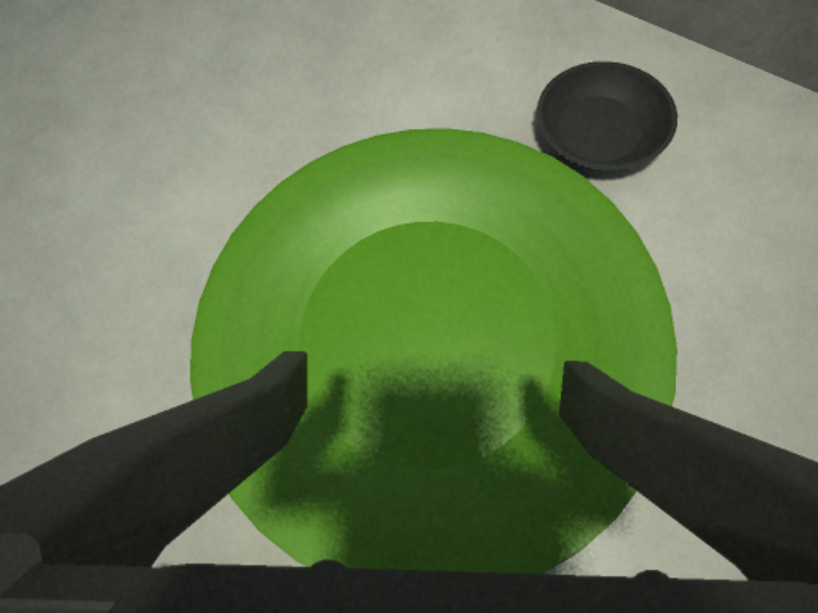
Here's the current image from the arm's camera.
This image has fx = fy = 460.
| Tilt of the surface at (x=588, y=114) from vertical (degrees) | 90 |
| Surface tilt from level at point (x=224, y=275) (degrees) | 22 |
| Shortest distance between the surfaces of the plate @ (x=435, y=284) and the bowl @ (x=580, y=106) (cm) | 1.0 |
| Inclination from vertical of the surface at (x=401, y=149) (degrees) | 67 |
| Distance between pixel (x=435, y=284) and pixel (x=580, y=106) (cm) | 14.8 |
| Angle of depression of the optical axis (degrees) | 70 |
